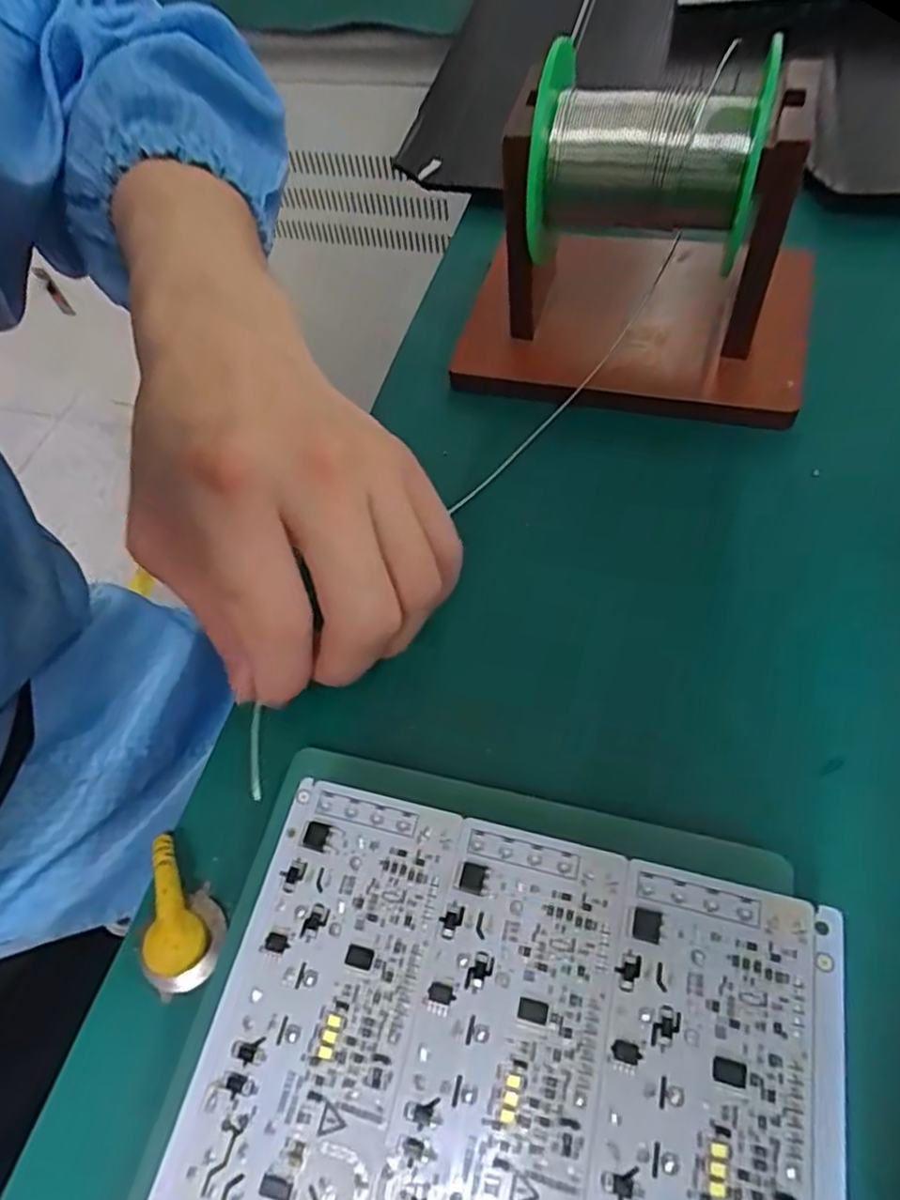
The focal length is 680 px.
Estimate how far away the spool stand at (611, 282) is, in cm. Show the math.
Edge pixels: (452, 355), (806, 355)
Actual span: about 13.7 cm
Apparent span = 806 - 452 = 354 px
Distance = focal length * actual span / apparent span = 680 * 13.7 / 354 = 26.3 cm
